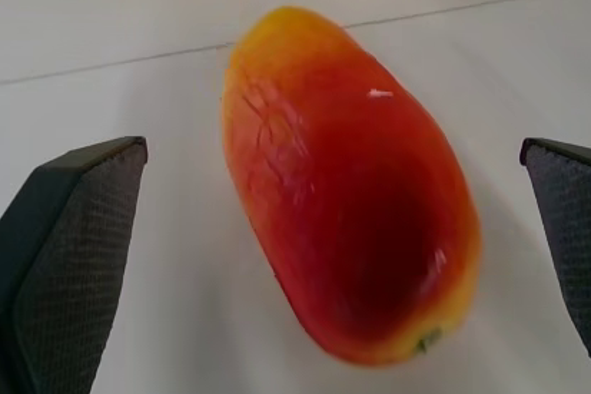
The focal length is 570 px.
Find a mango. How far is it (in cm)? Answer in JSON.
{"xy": [349, 179], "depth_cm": 13.4}
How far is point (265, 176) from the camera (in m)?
0.148
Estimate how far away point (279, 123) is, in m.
0.150
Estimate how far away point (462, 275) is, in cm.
12.6
